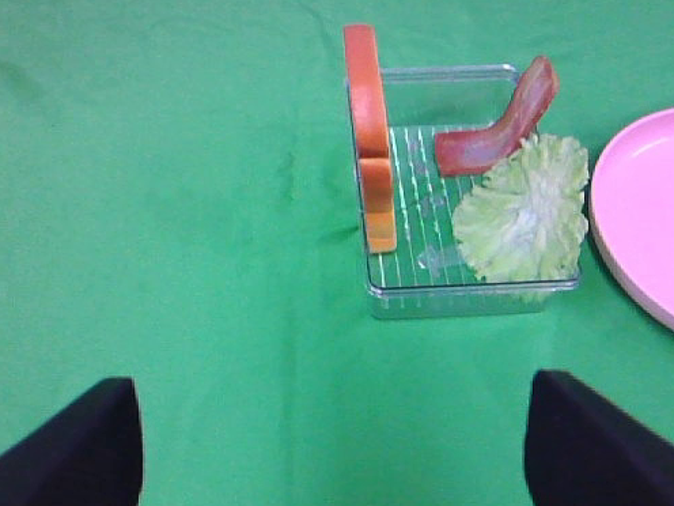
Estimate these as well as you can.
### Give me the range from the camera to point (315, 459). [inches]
Approx. 15.7 in

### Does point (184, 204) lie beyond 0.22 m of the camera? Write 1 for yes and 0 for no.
1

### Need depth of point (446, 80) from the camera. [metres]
Approx. 0.515 m

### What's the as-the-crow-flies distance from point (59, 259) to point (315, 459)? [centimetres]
Approx. 22.4 cm

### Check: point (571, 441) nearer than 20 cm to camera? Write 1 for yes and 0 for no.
1

